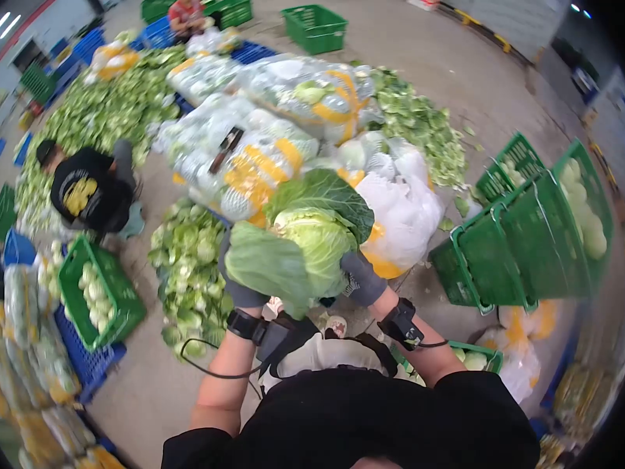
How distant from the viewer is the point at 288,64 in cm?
98.5

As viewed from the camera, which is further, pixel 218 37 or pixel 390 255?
pixel 218 37

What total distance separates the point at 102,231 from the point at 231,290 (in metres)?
1.601

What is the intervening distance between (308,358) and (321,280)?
0.222 meters

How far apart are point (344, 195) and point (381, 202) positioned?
52.1 centimetres

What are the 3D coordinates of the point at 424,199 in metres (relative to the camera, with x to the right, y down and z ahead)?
(0.495, -0.149, 0.970)

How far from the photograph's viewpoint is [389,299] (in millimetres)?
352

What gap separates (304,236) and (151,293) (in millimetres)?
1526

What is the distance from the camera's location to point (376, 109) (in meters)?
1.168

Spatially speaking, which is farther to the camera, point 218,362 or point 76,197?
point 76,197

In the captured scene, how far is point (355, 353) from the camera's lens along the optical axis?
409mm

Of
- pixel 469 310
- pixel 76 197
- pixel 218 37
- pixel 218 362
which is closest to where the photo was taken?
pixel 218 362

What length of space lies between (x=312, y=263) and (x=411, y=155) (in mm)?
966

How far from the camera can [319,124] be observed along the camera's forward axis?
1.001 metres

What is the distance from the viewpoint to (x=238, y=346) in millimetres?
307

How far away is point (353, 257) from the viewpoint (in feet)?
1.026

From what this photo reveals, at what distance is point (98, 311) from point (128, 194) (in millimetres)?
819

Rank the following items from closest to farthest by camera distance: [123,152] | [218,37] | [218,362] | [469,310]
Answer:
[218,362]
[123,152]
[469,310]
[218,37]

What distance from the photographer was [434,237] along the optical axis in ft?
4.847

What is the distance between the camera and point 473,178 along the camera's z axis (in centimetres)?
165.8

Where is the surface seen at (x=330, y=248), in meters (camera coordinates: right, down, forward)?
(0.022, 0.017, 0.290)

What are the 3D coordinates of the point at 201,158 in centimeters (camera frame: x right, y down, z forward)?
(-44.1, -30.8, 85.6)

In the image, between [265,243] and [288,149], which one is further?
[288,149]
